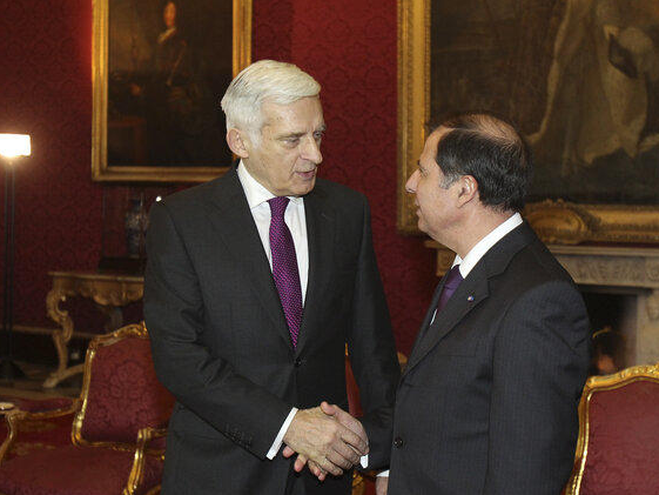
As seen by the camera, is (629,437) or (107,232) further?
(107,232)

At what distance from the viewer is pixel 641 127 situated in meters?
6.48

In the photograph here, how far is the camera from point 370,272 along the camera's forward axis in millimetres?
2562

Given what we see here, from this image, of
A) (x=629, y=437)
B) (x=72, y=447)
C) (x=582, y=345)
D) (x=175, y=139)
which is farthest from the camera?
(x=175, y=139)

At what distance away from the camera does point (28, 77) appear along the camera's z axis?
9041 millimetres

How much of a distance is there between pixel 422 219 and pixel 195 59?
6.40m

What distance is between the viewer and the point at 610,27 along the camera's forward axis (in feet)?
21.4

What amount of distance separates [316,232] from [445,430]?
72 cm

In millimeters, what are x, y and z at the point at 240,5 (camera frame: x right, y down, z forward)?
(-743, -2015, 7870)

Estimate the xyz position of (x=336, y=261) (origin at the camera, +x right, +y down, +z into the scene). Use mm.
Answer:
(18, 36, 2438)

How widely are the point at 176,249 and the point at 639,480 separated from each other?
2017mm

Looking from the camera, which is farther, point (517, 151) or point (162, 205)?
point (162, 205)

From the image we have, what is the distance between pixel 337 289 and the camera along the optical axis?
2424mm

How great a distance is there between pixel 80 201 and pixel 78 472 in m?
5.26

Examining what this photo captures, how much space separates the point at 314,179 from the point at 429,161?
0.50m

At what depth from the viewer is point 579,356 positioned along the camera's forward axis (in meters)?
1.80

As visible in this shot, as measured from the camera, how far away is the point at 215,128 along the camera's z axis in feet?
26.5

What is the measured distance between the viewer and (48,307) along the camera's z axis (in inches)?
316

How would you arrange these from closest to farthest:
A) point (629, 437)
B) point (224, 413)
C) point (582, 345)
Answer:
point (582, 345), point (224, 413), point (629, 437)

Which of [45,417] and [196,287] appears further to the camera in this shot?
[45,417]

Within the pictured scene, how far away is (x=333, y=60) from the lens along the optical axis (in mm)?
7596

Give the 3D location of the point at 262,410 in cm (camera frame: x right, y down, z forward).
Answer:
(-15, 37, 217)

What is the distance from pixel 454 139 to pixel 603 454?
1969 millimetres
